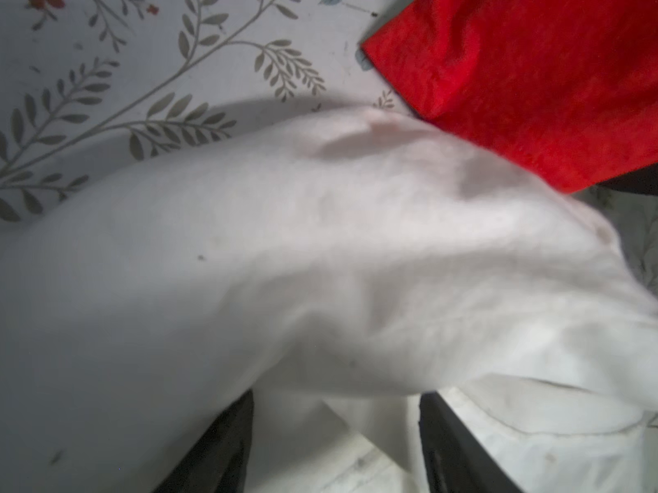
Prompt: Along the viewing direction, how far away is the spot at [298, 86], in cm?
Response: 12.3 centimetres

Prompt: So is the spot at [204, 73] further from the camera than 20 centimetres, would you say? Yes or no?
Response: no

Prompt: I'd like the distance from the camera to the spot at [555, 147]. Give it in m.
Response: 0.101 metres

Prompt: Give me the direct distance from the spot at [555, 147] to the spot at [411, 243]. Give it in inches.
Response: 2.8 inches

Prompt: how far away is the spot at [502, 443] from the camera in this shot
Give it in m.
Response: 0.128 metres

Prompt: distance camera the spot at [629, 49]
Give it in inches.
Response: 3.4 inches

